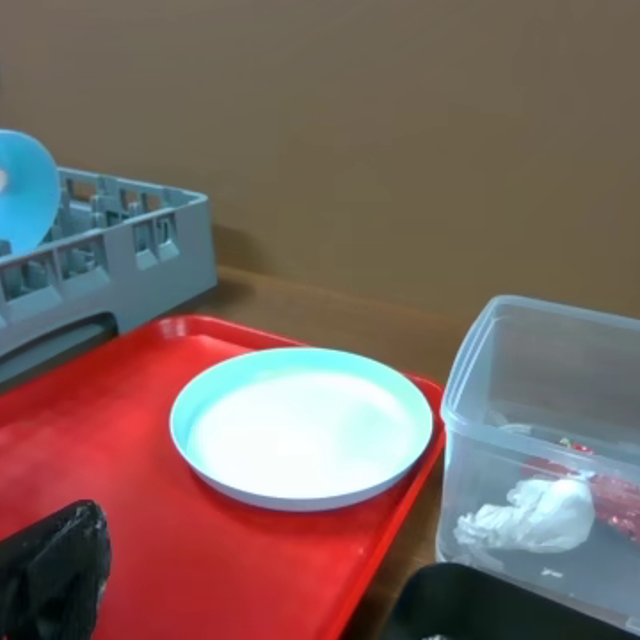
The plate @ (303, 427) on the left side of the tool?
Yep.
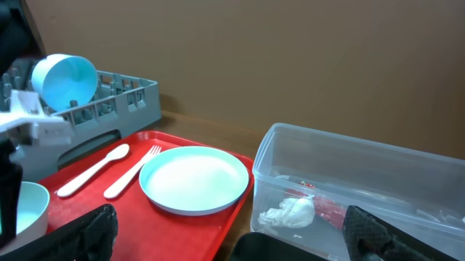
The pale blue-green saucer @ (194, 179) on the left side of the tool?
Yep.
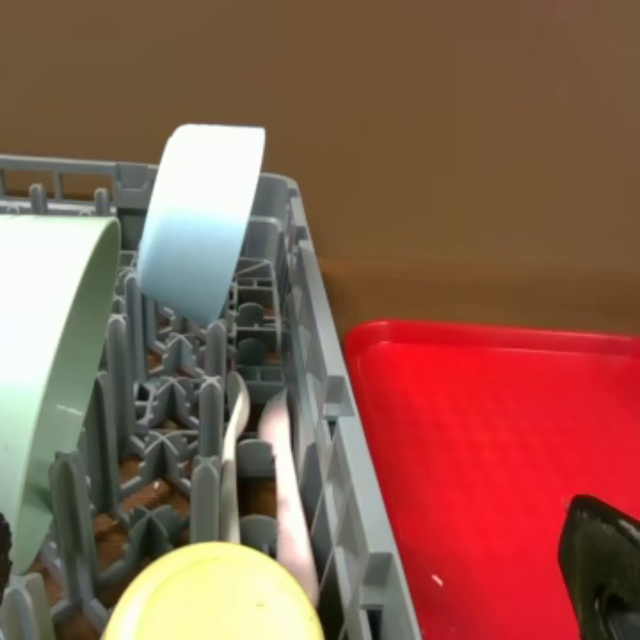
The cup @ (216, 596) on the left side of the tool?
Yep.
